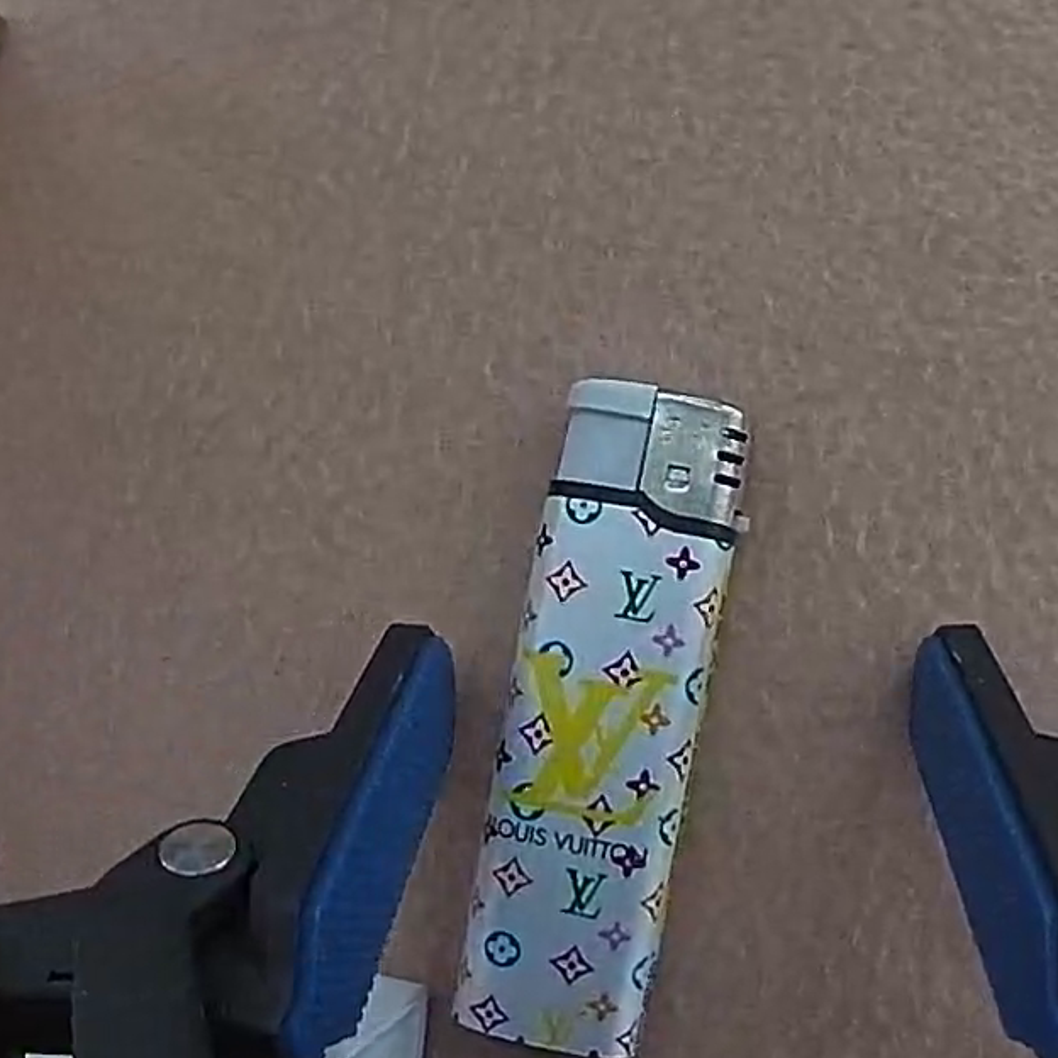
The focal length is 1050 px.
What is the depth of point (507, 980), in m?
0.106
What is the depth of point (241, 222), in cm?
14.5
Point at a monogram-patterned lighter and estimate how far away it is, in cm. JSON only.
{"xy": [640, 519], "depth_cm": 12.0}
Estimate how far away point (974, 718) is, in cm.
9.5
